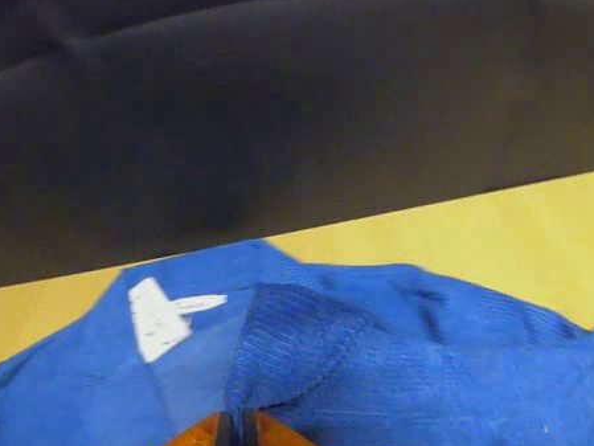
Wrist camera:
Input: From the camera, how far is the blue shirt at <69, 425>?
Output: Roughly 26.1 cm.
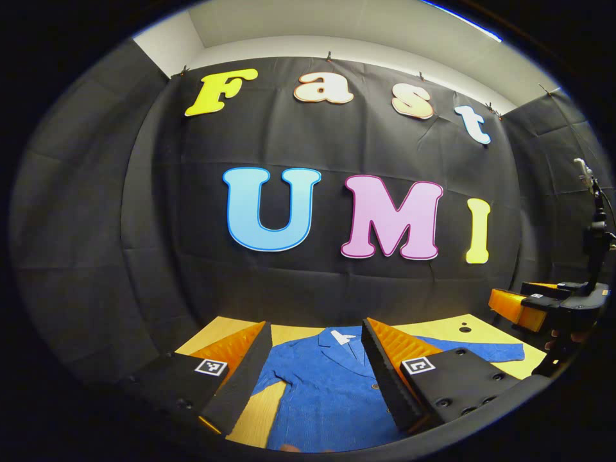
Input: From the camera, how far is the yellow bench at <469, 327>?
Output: Roughly 54.5 cm.
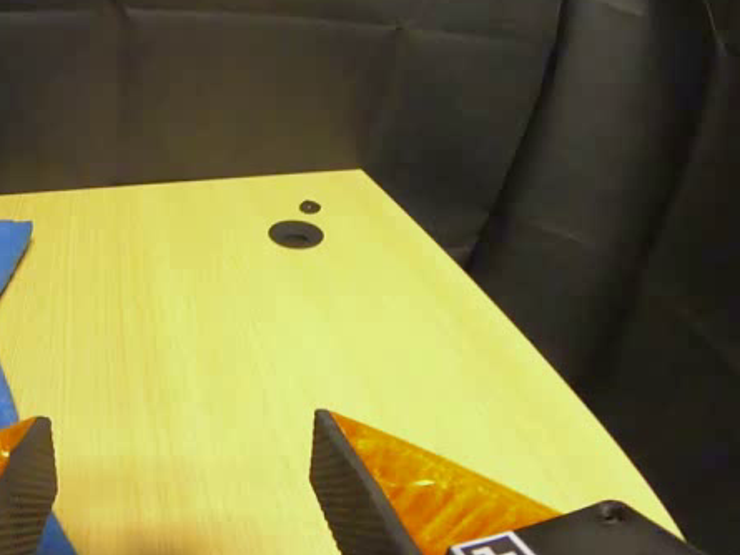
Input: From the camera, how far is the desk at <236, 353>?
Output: Roughly 37.1 cm.
